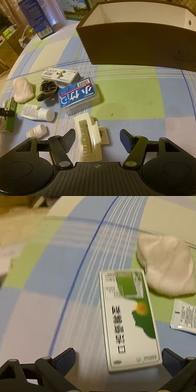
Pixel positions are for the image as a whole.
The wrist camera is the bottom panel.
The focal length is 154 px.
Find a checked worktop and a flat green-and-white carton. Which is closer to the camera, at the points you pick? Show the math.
Checked worktop: pixel (40, 285), depth ≈ 19.7 cm
Flat green-and-white carton: pixel (130, 320), depth ≈ 16.6 cm
Depths: 16.6 < 19.7
Answer: flat green-and-white carton
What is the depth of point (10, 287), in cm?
19.0
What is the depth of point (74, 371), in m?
0.164
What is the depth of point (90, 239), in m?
0.236
